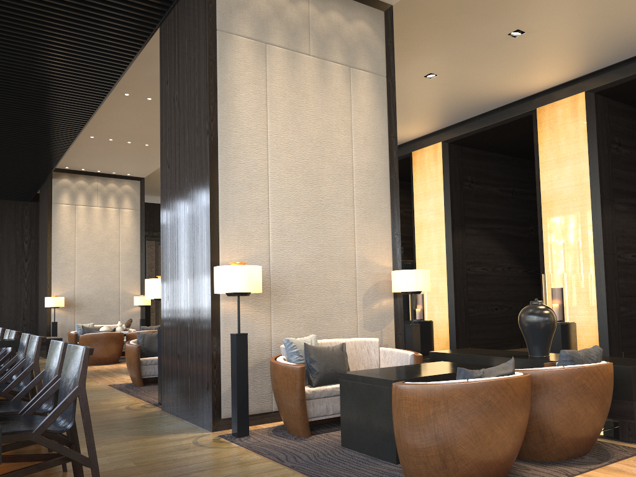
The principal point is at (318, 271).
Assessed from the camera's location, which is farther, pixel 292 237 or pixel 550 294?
pixel 550 294

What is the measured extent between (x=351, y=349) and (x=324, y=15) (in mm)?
3250

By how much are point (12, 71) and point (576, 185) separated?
802 cm

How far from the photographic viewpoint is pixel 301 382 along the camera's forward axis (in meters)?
4.14

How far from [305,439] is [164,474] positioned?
1140mm

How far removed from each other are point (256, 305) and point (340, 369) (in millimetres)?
909

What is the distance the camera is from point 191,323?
484 cm

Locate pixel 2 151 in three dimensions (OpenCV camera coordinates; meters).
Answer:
(-5.74, -2.17, 9.99)

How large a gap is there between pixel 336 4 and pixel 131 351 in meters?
4.83

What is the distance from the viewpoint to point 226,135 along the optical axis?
4703mm

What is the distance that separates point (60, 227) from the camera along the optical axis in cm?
1215

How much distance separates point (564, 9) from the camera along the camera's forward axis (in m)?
6.43

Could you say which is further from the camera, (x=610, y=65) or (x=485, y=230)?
(x=485, y=230)

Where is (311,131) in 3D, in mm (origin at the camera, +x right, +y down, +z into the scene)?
(-62, -1316, 5203)

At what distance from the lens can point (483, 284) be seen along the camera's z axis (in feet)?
36.4

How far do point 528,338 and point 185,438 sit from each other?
2928 millimetres

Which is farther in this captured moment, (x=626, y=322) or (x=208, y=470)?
(x=626, y=322)

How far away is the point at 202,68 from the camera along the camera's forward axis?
4.73 m

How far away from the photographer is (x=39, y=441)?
96.7 inches

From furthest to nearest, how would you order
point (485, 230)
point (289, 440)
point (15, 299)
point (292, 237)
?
1. point (15, 299)
2. point (485, 230)
3. point (292, 237)
4. point (289, 440)

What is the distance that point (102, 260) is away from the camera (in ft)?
41.4

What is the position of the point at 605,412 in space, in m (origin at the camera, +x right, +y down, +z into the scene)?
(1.77, 0.87, 3.38)

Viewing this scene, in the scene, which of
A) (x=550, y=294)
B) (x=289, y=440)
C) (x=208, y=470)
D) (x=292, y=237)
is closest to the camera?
(x=208, y=470)
